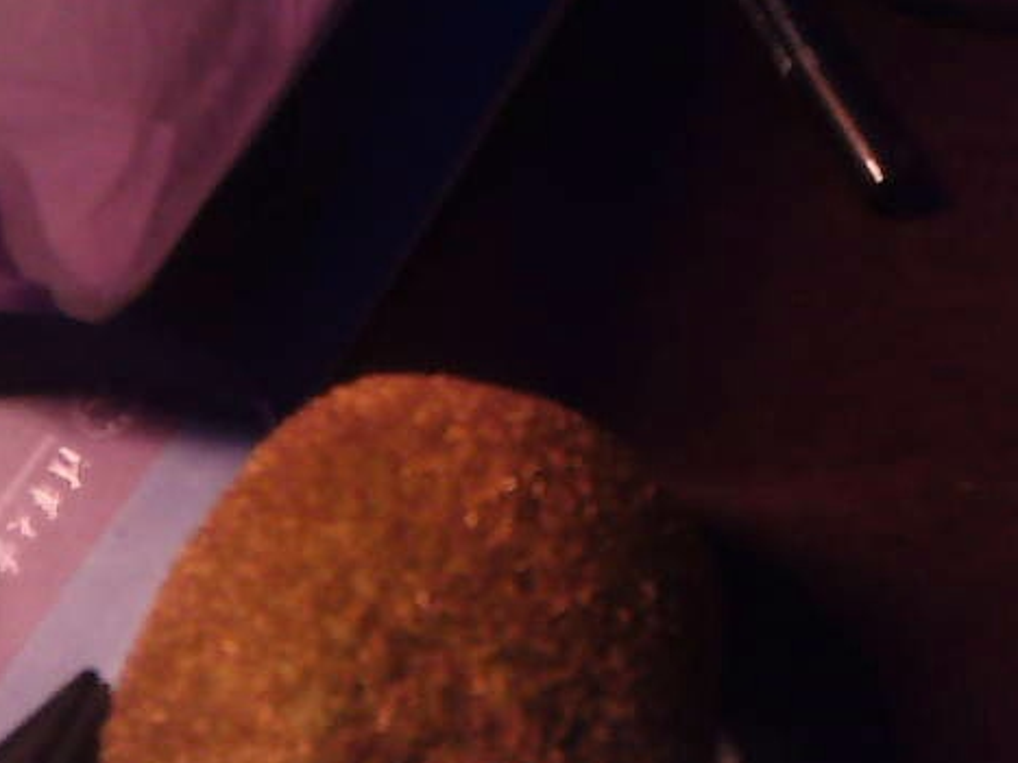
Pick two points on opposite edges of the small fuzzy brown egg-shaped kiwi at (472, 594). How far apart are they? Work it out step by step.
Actual size ≈ 4.9 cm
Endpoints: (160, 594), (707, 594)
Size in pixels = 707 − 160 = 547 px
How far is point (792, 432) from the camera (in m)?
0.137
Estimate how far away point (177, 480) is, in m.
0.142
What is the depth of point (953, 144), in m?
0.153
